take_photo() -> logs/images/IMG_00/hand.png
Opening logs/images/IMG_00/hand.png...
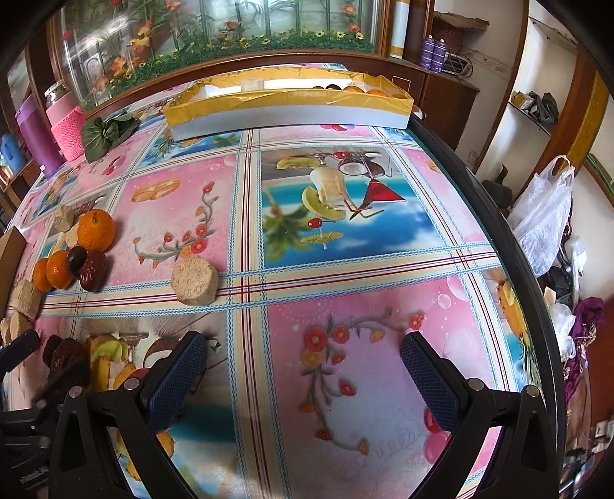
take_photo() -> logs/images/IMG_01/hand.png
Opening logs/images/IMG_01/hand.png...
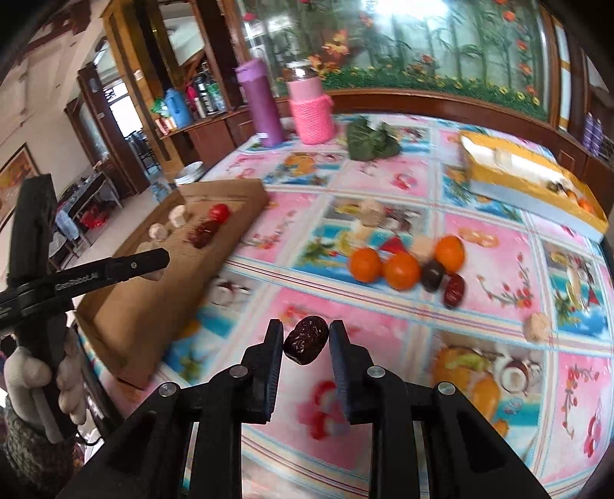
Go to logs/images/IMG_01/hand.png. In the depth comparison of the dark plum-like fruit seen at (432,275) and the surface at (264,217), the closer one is the dark plum-like fruit seen at (432,275).
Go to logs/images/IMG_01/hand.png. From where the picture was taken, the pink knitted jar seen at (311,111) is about 0.392 m away.
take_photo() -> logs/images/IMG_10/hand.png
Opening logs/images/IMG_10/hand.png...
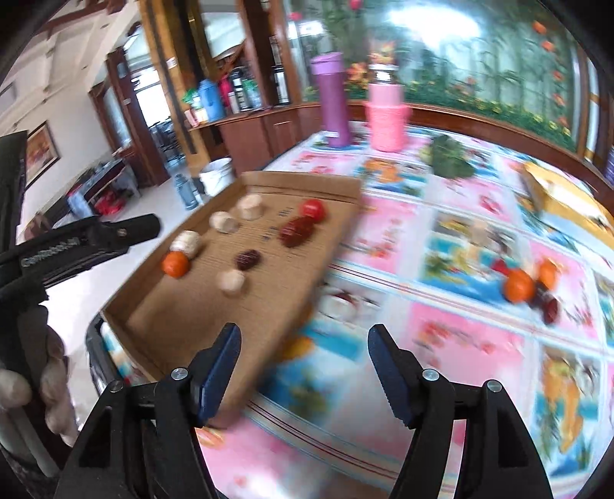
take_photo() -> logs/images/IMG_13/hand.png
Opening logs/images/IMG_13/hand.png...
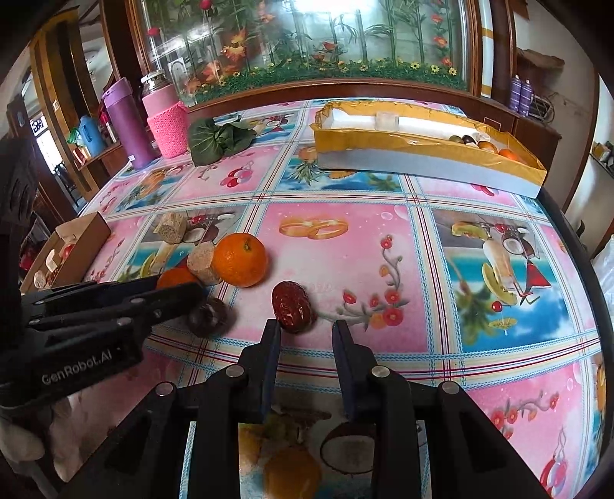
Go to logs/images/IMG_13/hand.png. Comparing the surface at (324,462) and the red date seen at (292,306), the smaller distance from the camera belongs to the surface at (324,462).
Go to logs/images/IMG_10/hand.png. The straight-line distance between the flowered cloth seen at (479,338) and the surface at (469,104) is 1.309 m.
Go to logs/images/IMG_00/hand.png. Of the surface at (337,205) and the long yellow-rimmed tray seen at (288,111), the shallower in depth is the surface at (337,205).
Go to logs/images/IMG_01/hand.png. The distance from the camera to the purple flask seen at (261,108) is 0.430 m.
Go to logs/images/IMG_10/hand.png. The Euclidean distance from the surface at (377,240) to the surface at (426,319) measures 0.106 m.
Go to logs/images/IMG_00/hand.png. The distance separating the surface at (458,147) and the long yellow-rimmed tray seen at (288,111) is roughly 1.544 m.
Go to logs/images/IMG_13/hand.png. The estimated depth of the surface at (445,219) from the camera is 0.172 m.
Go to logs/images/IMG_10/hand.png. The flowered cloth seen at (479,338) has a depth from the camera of 0.149 m.
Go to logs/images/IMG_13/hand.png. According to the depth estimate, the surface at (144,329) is 0.089 m from the camera.
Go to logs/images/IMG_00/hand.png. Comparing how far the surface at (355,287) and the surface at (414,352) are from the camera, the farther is the surface at (355,287).
